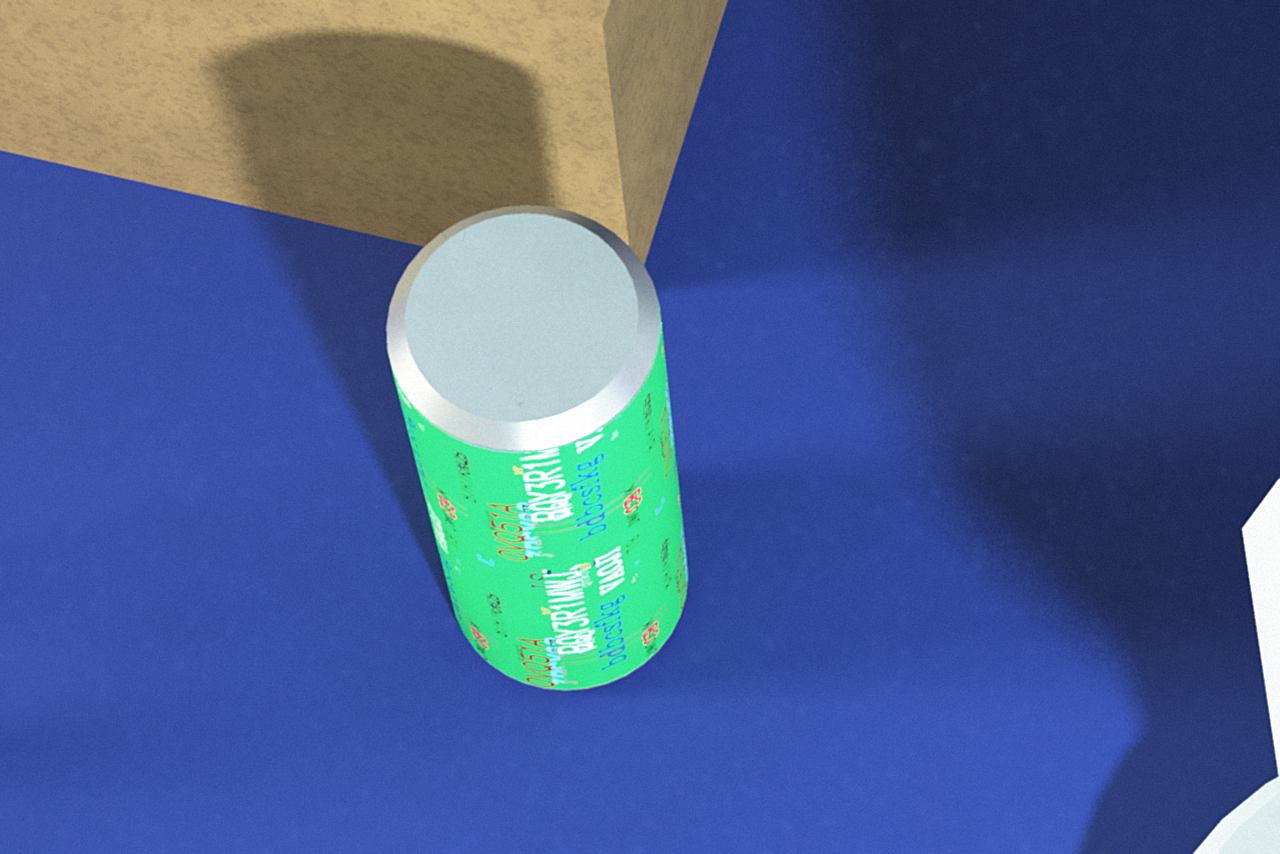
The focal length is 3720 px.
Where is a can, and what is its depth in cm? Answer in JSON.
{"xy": [544, 442], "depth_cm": 70.5}
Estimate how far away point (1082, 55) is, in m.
0.89
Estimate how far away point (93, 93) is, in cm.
84.9
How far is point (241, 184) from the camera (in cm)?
87.1
